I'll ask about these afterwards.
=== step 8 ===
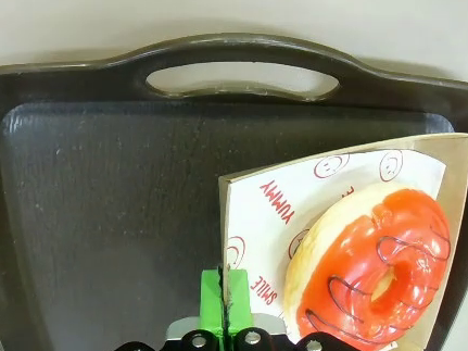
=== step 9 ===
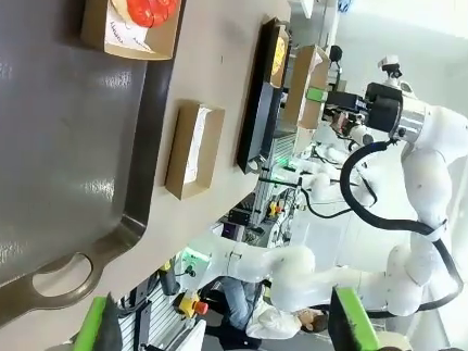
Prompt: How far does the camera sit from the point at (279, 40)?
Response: 88.9cm

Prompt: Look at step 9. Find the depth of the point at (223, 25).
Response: 63.2cm

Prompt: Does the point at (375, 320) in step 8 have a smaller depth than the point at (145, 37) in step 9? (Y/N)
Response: Y

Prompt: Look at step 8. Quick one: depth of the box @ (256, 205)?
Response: 14.5cm

